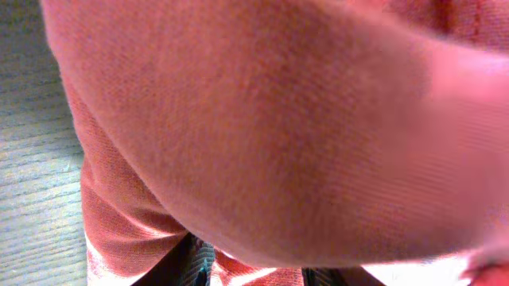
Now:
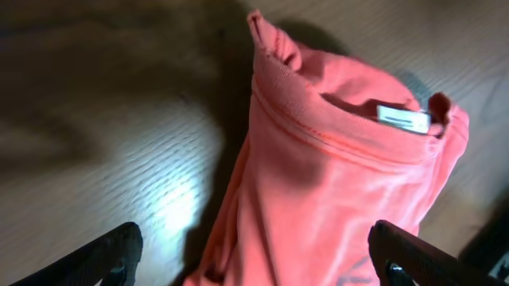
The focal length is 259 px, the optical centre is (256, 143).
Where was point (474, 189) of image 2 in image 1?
out of view
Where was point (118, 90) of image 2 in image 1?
out of view
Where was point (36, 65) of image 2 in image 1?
out of view
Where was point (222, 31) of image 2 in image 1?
out of view
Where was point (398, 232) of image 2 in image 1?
on the gripper
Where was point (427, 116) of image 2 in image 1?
out of view
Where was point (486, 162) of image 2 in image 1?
out of view
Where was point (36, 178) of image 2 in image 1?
out of view
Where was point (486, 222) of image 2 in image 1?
out of view
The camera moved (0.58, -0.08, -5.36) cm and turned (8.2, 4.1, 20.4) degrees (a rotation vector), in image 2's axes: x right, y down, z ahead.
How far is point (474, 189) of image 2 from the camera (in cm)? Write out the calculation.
In image 1: out of view, so can't triangulate
Depth by eye ≈ 30.6 cm
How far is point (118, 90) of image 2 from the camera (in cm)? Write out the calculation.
In image 1: out of view, so can't triangulate
Depth by eye ≈ 11.9 cm
